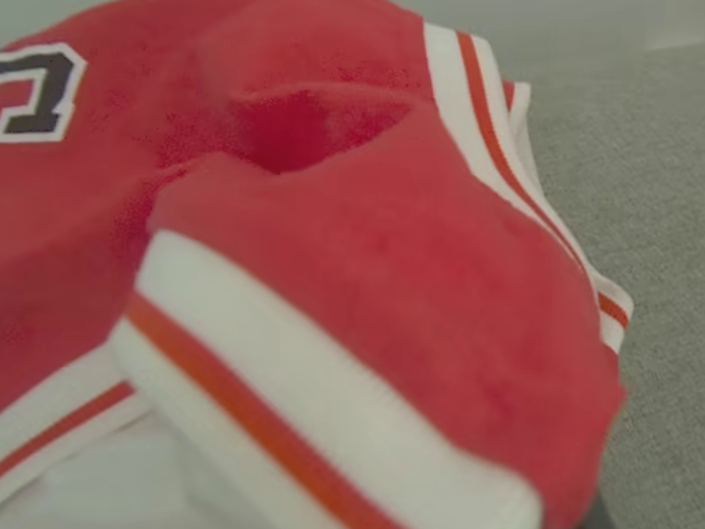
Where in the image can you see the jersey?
[281,277]

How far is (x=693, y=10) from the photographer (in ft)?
1.667

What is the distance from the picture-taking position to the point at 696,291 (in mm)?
190

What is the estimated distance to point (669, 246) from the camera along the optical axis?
20.4 centimetres

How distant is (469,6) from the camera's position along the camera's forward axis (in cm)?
48.2

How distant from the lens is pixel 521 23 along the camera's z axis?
0.501m
